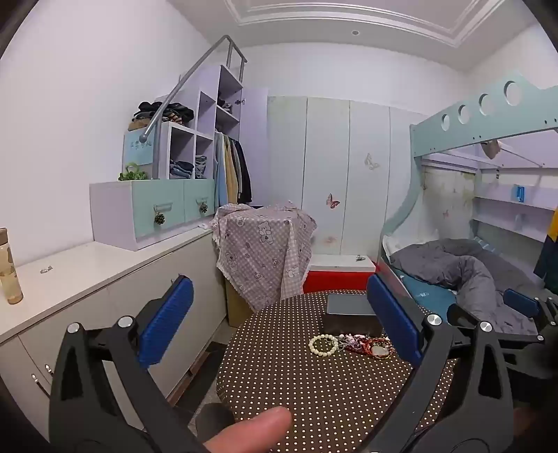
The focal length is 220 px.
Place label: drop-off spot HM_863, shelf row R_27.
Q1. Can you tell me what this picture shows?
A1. It shows a bedroom with pale purple and mint green furniture, a bed with grey bedding, a dark dotted surface holding beaded jewellery, and black gripper parts with blue pads in the foreground.

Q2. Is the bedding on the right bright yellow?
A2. No, the bedding on the right is grey.

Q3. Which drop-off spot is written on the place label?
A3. The drop-off spot is HM_863.

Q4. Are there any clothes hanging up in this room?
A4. Yes, a few garments are hanging beneath the shelves on the left.

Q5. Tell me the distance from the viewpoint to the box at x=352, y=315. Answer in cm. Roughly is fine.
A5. about 41 centimeters

